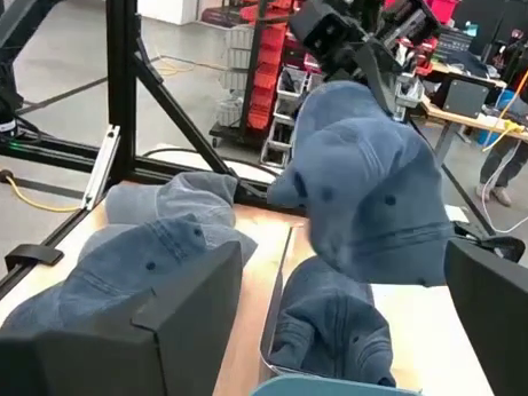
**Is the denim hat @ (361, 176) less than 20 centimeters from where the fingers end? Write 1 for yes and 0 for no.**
1

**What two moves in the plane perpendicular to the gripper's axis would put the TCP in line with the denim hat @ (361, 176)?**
right by 2.6 centimeters and down by 2.1 centimeters

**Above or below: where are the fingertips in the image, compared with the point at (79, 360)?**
above

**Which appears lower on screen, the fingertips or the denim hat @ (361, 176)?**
the fingertips

